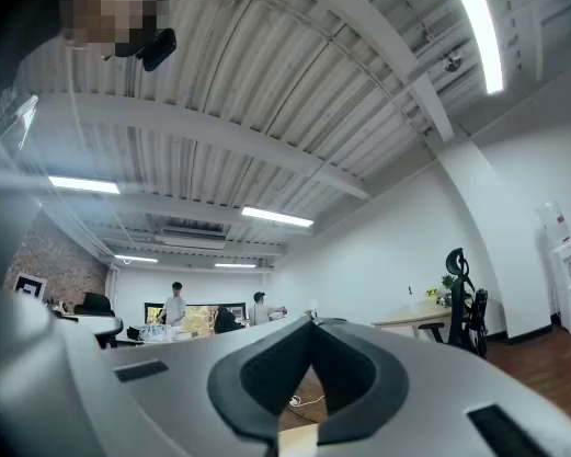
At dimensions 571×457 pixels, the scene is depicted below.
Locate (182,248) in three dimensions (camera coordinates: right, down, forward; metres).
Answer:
(-2.906, 0.524, 4.393)

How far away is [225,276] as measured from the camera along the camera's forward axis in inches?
208.39

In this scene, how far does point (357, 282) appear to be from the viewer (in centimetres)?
281.0

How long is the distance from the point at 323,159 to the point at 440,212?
6.079 ft

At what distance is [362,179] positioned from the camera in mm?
2740

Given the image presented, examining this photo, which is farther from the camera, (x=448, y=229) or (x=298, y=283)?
(x=298, y=283)

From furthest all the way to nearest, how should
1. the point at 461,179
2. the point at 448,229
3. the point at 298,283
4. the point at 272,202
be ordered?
the point at 298,283 > the point at 272,202 > the point at 448,229 > the point at 461,179

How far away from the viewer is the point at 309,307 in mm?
3931

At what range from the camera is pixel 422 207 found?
1939 millimetres

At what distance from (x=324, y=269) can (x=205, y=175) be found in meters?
2.969

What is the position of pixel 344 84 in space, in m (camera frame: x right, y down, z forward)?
(0.558, -1.519, 1.364)

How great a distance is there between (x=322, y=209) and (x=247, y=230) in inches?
77.29

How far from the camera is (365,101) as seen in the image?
1501mm

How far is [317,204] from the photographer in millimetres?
3430

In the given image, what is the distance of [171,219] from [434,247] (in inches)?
190.26

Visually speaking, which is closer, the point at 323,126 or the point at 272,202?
the point at 323,126

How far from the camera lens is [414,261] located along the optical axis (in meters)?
1.964

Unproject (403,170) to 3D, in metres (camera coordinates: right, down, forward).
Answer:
(1.839, -0.956, 2.160)

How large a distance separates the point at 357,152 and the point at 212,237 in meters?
3.395

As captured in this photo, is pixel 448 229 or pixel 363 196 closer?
pixel 448 229

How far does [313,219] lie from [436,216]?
2675mm

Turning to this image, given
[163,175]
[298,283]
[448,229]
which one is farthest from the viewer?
[298,283]

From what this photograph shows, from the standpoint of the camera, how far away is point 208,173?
238.2cm
